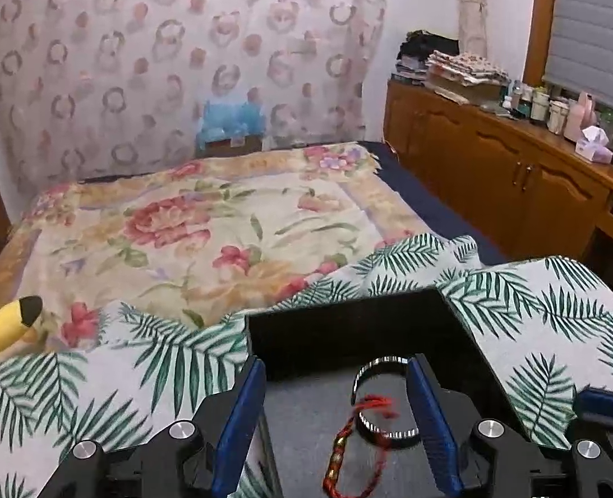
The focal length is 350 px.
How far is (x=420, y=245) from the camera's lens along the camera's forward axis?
672 millimetres

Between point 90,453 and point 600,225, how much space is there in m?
1.352

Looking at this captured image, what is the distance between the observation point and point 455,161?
158.2cm

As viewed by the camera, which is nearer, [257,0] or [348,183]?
[348,183]

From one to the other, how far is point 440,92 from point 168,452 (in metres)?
1.905

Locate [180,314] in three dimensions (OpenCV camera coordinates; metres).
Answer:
(-0.245, 0.121, 0.625)

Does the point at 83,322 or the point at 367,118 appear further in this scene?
the point at 367,118

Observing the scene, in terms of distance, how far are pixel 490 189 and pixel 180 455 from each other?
1.610m

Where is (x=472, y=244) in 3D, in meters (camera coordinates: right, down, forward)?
(0.404, -0.015, 0.776)

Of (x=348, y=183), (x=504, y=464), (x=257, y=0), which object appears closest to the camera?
(x=504, y=464)

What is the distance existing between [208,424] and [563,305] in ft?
1.158

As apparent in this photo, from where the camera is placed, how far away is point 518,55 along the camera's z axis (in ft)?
4.648

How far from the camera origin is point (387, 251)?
0.709 m

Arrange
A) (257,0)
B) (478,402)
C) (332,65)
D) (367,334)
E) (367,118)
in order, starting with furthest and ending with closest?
(367,118), (332,65), (257,0), (367,334), (478,402)

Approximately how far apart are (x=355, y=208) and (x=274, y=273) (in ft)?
1.264

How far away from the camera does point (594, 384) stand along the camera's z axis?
0.201m

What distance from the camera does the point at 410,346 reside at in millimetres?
233

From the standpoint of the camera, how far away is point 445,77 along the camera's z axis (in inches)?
58.96

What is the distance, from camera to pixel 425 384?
0.318ft

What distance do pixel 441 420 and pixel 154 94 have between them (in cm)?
198.5

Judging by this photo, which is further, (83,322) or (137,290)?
(137,290)

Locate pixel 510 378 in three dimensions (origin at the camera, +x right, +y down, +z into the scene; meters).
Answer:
(0.155, 0.098, 0.218)

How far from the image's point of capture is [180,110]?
1.730 metres
